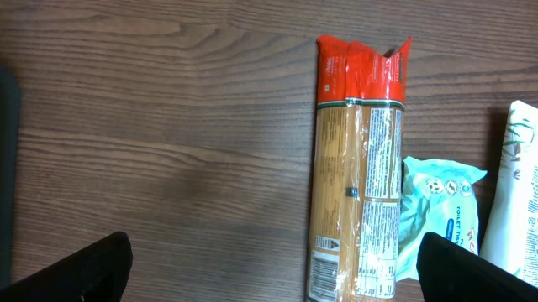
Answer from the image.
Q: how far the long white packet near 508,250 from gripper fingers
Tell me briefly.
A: 9.8 in from the fingertips.
